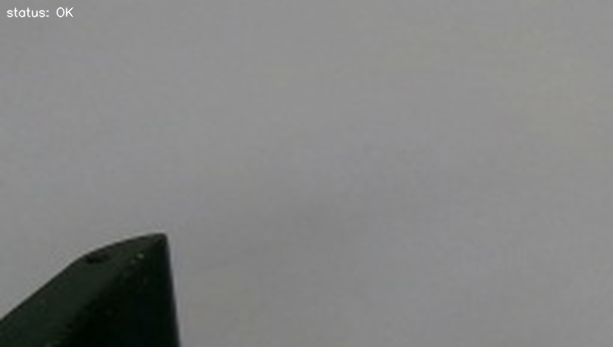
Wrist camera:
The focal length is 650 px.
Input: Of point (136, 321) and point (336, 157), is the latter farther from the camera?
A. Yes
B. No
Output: A
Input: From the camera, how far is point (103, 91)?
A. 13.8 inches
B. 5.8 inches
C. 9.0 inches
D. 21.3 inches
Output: C
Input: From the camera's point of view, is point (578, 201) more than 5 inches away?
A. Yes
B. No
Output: A
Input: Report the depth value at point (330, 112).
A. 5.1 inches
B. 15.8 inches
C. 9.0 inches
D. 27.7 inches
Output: C
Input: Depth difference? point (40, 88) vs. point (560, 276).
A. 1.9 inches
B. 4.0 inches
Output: A
